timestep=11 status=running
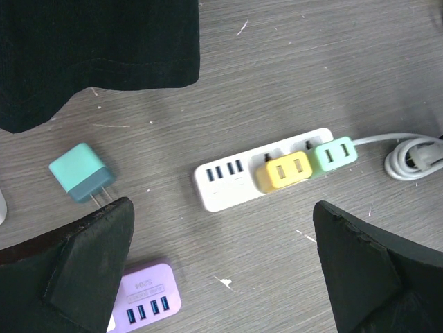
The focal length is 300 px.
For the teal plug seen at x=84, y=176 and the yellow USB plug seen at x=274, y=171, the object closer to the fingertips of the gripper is the yellow USB plug.
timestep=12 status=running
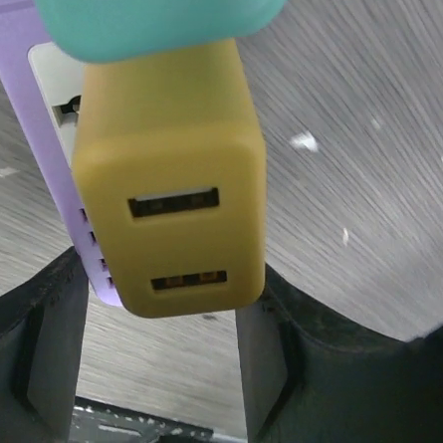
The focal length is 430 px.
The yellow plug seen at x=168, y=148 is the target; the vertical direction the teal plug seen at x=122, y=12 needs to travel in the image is down.
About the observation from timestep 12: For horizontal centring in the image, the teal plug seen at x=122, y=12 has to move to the right.
